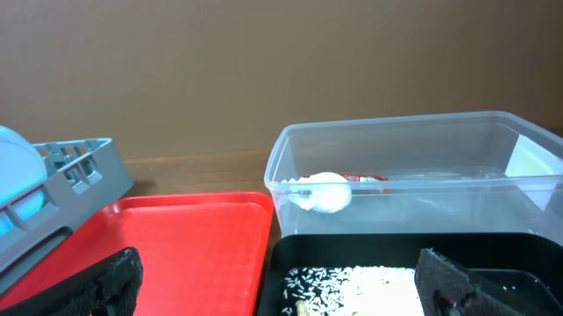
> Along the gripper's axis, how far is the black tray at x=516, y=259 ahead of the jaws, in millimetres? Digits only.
141
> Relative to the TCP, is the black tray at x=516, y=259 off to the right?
Yep
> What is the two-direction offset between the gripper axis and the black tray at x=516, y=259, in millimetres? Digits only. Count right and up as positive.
(233, -136)
